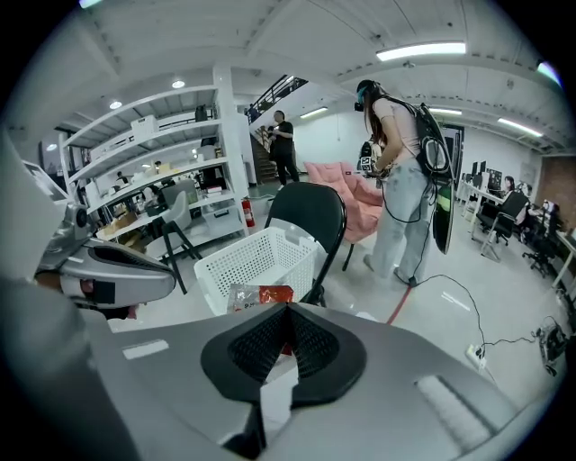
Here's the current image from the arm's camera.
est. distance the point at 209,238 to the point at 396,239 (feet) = 6.1
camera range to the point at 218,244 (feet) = 5.5
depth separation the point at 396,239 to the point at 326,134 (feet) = 10.4
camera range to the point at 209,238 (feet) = 5.0
